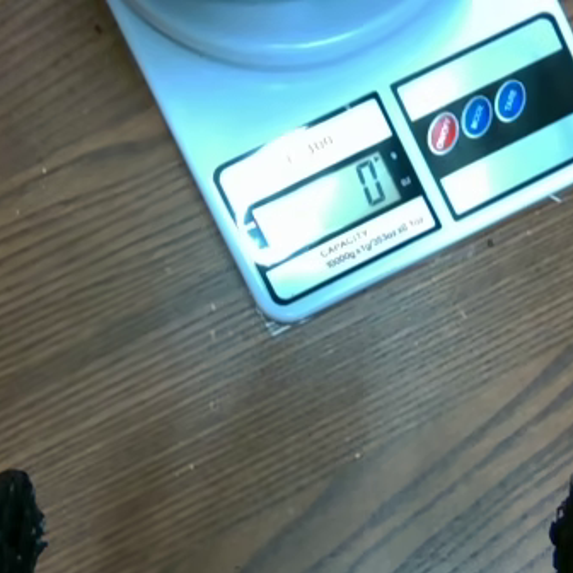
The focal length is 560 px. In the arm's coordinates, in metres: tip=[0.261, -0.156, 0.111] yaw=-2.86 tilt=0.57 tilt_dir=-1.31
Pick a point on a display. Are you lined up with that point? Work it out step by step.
Display: pixel (326, 205)
Going straight down, the gripper lands at: (303, 430)
Gap right in the picture ≈ 0.007 m
Gap up in the picture ≈ 0.083 m
Picture right, in the arm's axes = (cos(yaw), sin(yaw)) = (cos(-2.86), sin(-2.86)) = (-0.961, -0.278)
Picture up, in the arm's axes = (-sin(yaw), cos(yaw)) = (0.278, -0.961)
Move = gap right * picture right + gap up * picture up = 0.007 * (-0.961, -0.278) + 0.083 * (0.278, -0.961) = (0.016, -0.082) m
New position = tip + move = (0.261, -0.156) + (0.016, -0.082) = (0.277, -0.238) m
Length of the move = sqrt(0.016^2 + (-0.082)^2) = 0.084 m
Lined up (within 0.02 m)? 0.084 >= 0.02, so no
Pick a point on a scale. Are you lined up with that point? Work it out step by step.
Scale: pixel (382, 120)
Going straight down, the gripper lands at: (303, 430)
Gap right in the picture ≈ 0.028 m
Gap up in the picture ≈ 0.115 m
Picture right, in the arm's axes = (cos(yaw), sin(yaw)) = (cos(-2.86), sin(-2.86)) = (-0.961, -0.278)
Picture up, in the arm's axes = (-sin(yaw), cos(yaw)) = (0.278, -0.961)
Move = gap right * picture right + gap up * picture up = 0.028 * (-0.961, -0.278) + 0.115 * (0.278, -0.961) = (0.005, -0.118) m
New position = tip + move = (0.261, -0.156) + (0.005, -0.118) = (0.266, -0.274) m
Length of the move = sqrt(0.005^2 + (-0.118)^2) = 0.118 m
Lined up (within 0.02 m)? 0.118 >= 0.02, so no
